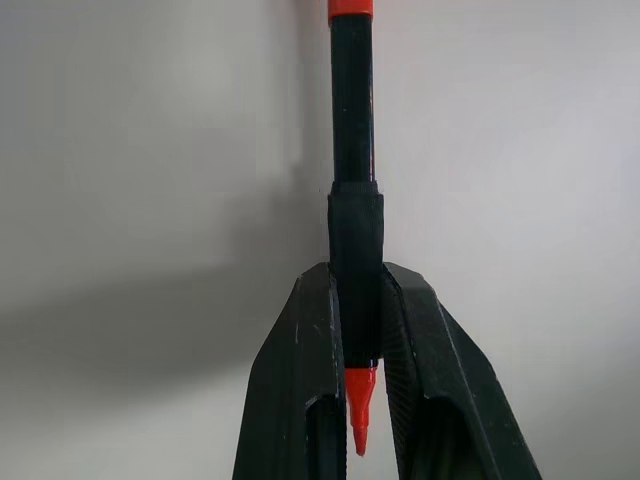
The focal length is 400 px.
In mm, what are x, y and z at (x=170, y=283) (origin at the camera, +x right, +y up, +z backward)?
(-37, -10, -97)

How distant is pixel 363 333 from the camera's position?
0.302ft

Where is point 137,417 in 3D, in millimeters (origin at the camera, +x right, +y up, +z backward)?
(-46, -44, -98)

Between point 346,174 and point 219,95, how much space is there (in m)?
0.036

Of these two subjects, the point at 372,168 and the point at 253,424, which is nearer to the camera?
the point at 253,424

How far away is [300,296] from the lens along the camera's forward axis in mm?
79

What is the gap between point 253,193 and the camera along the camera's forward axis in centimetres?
9.8

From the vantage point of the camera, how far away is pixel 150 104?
91 mm

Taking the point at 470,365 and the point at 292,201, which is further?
the point at 292,201

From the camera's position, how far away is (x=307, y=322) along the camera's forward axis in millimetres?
70

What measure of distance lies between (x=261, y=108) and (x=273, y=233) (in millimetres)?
31

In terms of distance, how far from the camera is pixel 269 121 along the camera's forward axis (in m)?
0.096

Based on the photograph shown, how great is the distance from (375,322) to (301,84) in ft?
0.198

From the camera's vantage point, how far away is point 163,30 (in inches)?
3.55

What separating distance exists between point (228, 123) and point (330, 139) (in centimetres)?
2.5

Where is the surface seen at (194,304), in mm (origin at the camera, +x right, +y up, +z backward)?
(-31, -16, -98)

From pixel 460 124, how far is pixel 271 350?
7.9cm

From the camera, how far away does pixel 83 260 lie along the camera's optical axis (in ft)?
0.304

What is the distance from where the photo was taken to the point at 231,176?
9.7 centimetres

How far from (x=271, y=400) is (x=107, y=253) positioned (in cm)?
5.8

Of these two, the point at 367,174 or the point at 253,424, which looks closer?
the point at 253,424
